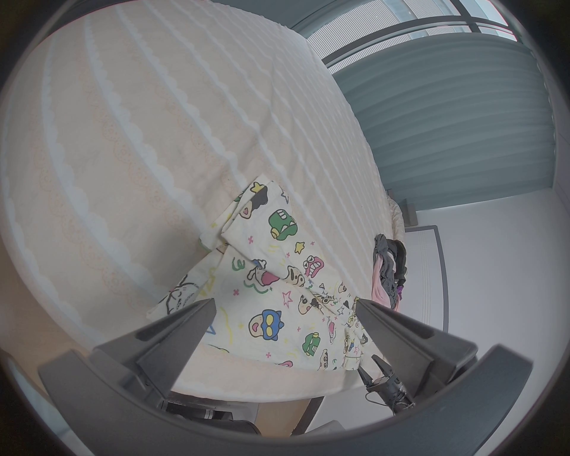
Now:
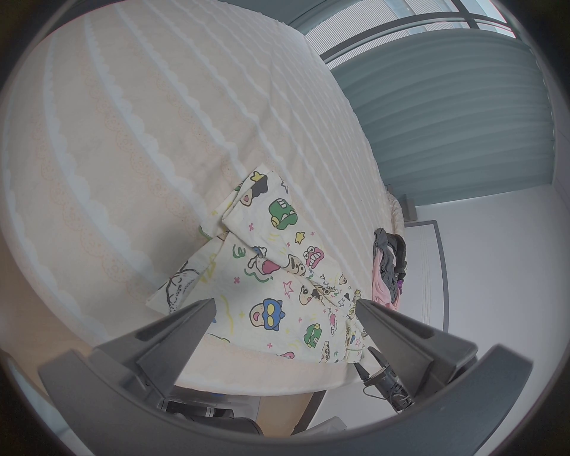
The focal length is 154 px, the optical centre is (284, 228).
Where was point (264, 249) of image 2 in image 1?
[264, 262]
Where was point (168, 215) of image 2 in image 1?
[167, 228]
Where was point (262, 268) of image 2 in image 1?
[262, 279]
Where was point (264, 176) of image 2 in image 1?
[265, 187]
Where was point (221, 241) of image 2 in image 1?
[220, 254]
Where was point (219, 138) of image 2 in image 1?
[219, 147]
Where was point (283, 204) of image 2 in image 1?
[283, 215]
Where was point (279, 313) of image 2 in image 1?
[278, 323]
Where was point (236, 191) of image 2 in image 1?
[236, 202]
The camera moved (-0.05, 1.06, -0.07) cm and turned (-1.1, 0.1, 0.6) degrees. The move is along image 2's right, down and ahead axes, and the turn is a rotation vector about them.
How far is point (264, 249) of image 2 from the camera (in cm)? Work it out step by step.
Match in image 1: (264, 262)
Lens distortion: small
With the camera's turn undone = (264, 262) rotated by (1.1, -0.1, -0.6) degrees = (264, 259)
Parallax in y = 259 - 249 = 10 px
Pixels from centre = 259 - 228 = 31 px
Depth = (focal length * move down - pixels from centre * move ahead) / parallax = (154 * 1.06 - 31 * (-0.07)) / 10 = (163.24 - (-2.17)) / 10 = 165.41 / 10 = 16.5 cm
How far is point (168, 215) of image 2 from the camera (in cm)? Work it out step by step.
Match in image 1: (167, 228)
Lens distortion: too large to triangulate
Depth ≈ 12.1 cm
